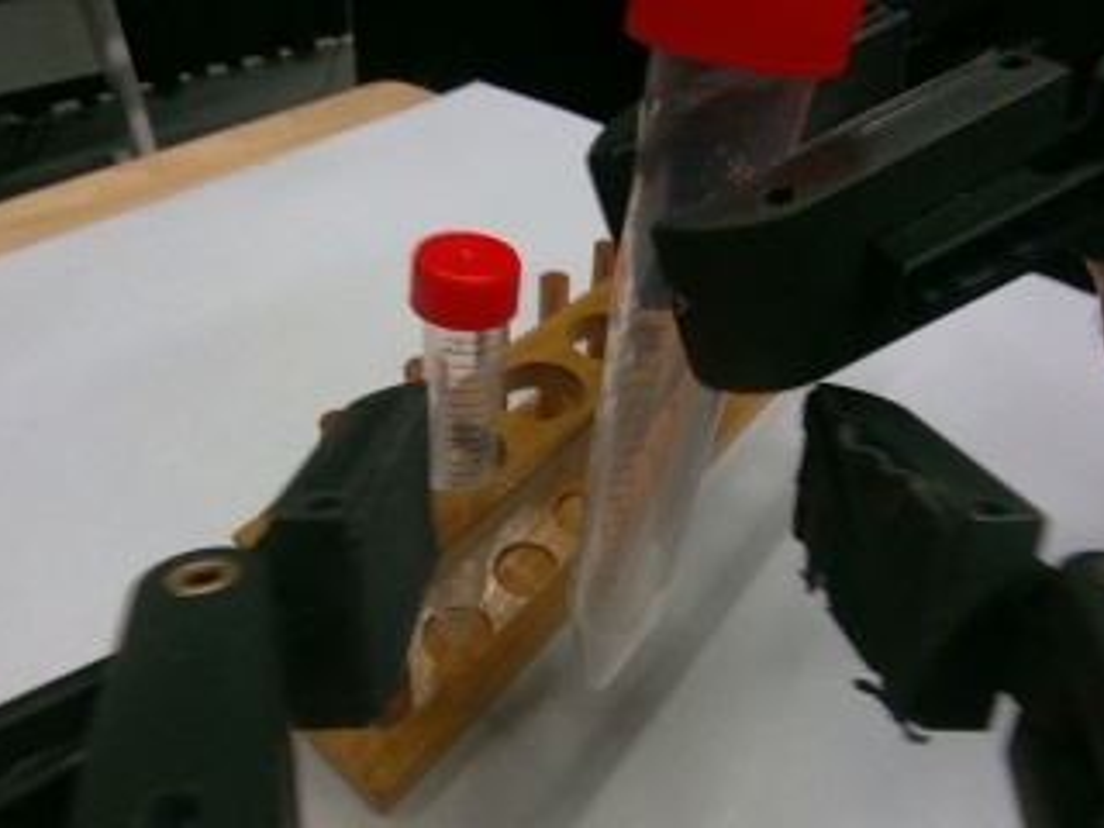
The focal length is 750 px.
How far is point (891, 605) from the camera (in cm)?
8.0
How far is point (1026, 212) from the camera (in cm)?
7.5
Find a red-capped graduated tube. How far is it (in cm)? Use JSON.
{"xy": [743, 53], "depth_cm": 7.5}
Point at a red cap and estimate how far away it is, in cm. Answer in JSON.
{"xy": [464, 263], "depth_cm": 13.8}
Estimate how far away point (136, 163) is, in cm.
48.9
